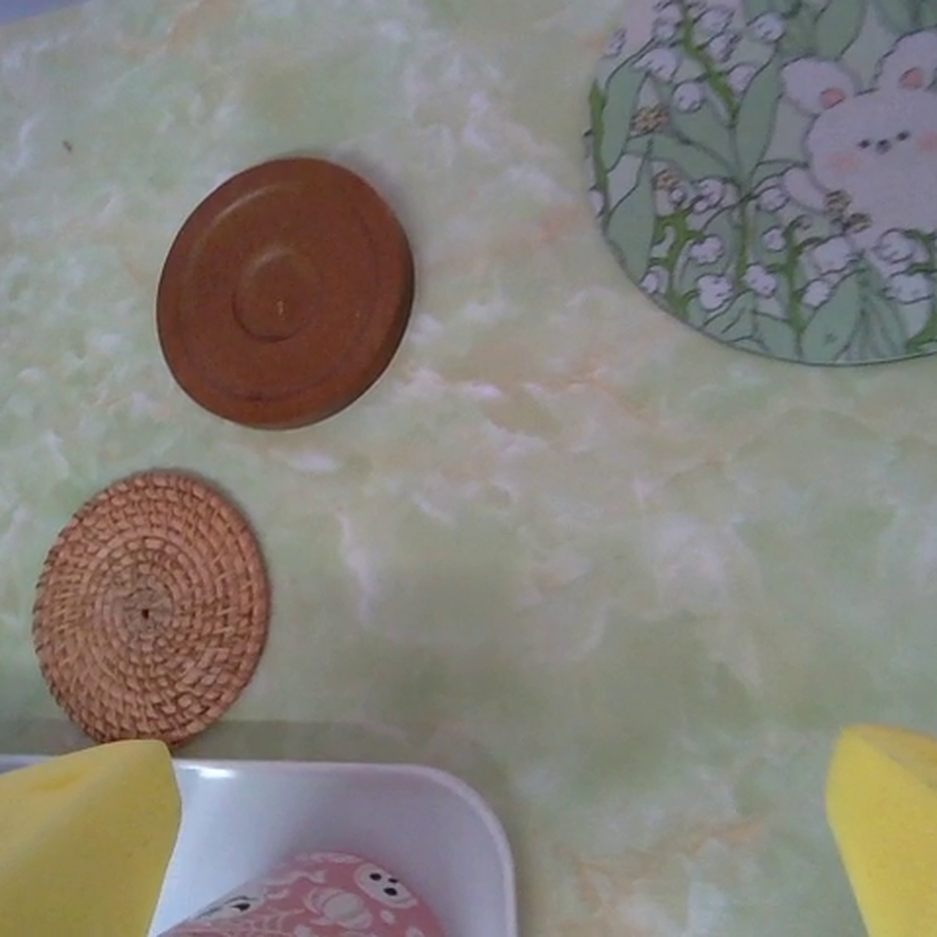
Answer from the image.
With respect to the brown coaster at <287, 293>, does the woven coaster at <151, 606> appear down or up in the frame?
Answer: down
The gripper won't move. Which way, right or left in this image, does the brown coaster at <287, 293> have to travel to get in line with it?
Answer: right
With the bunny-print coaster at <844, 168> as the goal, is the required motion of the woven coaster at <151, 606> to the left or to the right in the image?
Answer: right
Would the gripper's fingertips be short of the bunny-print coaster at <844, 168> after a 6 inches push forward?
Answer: yes
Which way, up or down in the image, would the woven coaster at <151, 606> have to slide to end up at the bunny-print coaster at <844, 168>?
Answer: up
